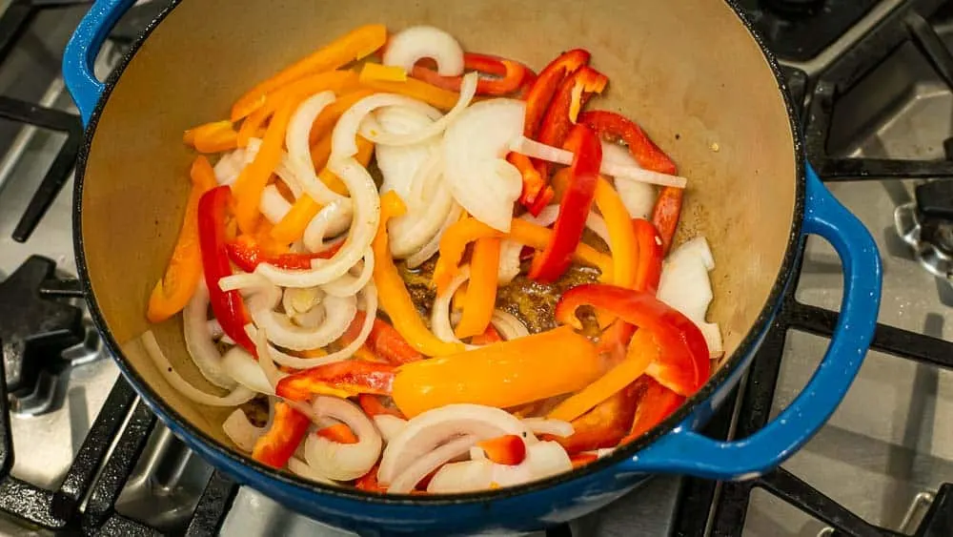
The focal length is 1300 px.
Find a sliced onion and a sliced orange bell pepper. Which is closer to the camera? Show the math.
Sliced onion: at (604, 169), depth ≈ 57.7 cm
Sliced orange bell pepper: at (499, 374), depth ≈ 50.8 cm
Comparison: 50.8 < 57.7
Closer: sliced orange bell pepper
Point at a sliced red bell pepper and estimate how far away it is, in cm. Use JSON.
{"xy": [221, 264], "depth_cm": 55.2}
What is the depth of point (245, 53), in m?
0.592
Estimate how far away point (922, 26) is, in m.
0.593
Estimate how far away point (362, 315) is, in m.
0.555
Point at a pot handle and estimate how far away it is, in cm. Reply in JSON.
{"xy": [819, 385], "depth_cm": 43.9}
